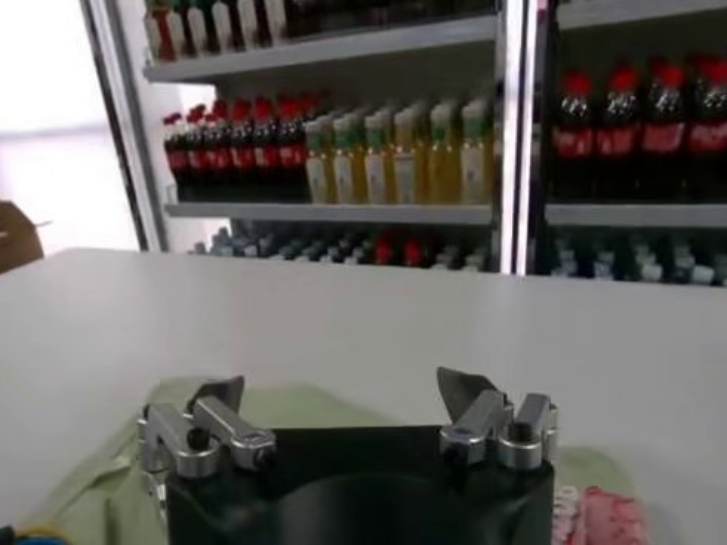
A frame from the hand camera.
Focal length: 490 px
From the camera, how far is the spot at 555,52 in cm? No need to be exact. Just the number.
91
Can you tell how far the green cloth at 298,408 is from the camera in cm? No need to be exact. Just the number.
37
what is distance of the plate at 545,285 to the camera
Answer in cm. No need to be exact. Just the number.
Not in the image.
